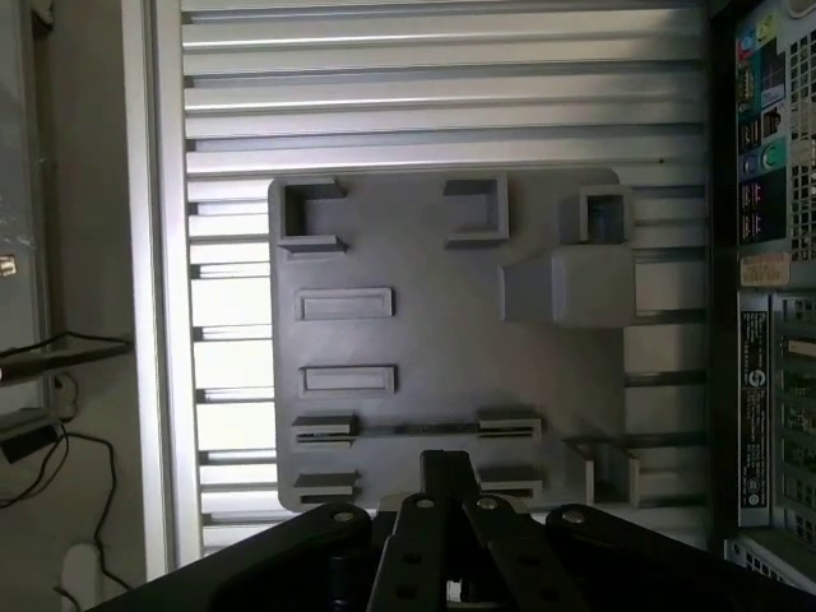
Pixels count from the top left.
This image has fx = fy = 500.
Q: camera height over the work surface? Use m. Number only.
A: 0.318
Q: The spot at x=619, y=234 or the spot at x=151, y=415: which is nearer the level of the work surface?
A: spot at x=151, y=415
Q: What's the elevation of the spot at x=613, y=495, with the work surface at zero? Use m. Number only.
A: 0.037
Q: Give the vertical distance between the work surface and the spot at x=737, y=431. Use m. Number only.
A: 0.018
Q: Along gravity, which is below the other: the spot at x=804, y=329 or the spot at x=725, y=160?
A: spot at x=725, y=160
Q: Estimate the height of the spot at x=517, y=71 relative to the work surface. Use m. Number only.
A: 0.000
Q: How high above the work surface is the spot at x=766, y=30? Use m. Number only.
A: 0.046
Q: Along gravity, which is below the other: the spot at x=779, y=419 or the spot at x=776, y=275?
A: spot at x=779, y=419
